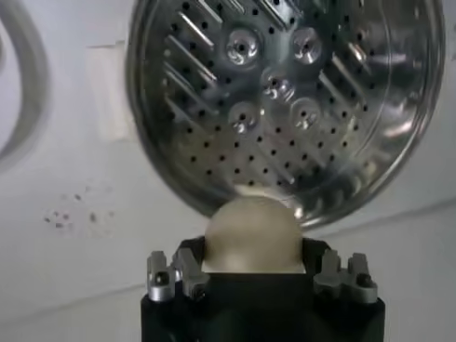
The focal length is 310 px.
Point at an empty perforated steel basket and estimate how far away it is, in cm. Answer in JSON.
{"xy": [285, 92], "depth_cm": 33.9}
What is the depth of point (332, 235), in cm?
60.1
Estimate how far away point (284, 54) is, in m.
0.326
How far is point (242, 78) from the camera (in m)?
0.328
